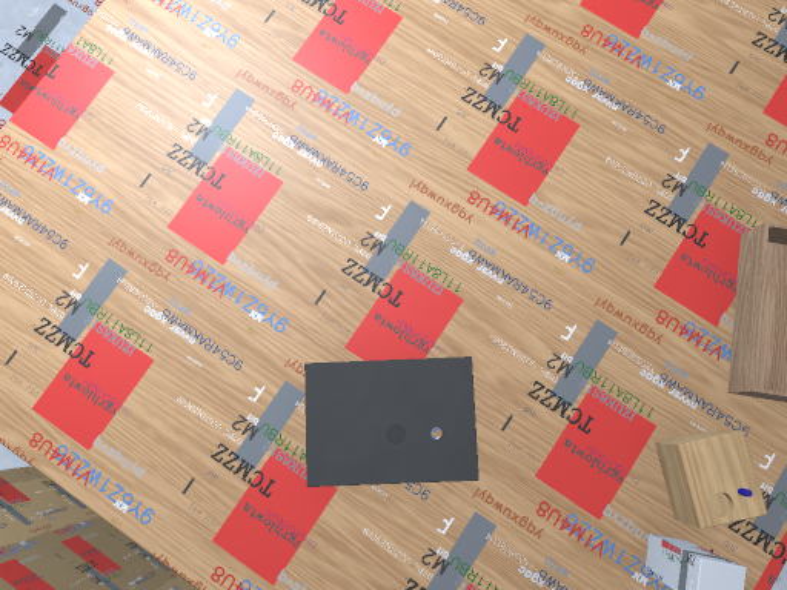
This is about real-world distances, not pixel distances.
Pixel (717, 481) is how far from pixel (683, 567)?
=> 9.3 centimeters
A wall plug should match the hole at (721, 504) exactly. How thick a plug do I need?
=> 2.3 centimeters
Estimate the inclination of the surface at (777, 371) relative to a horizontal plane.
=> 0°
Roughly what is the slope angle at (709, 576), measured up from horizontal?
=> 0°
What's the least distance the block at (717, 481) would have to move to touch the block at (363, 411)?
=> 19.2 centimeters
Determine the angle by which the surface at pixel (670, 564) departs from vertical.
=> 0°
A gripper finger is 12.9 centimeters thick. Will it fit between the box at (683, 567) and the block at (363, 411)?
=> yes
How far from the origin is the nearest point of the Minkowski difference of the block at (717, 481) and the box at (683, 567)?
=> 2.0 centimeters
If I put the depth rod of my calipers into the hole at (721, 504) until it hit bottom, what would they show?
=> 1.1 centimeters
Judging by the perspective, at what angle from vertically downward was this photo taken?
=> 10°
